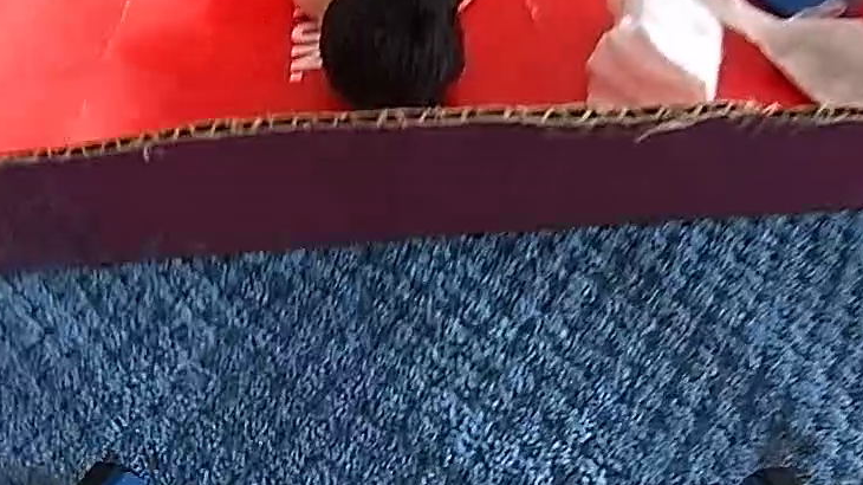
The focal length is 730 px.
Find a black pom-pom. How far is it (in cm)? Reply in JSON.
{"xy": [393, 27], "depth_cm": 14.8}
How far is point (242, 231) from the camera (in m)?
0.132
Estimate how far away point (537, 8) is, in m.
0.199
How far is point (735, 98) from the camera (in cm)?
17.6
